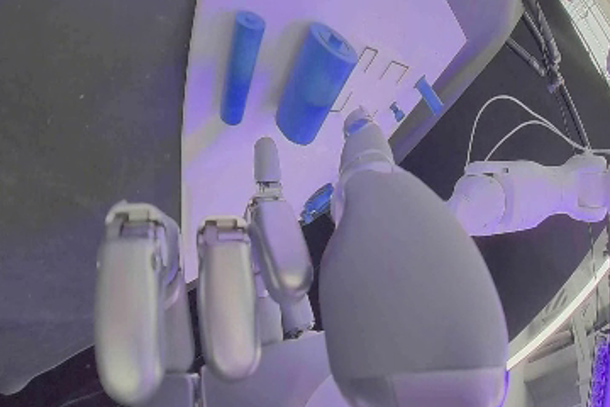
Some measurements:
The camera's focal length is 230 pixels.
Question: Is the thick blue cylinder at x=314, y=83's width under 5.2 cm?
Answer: yes

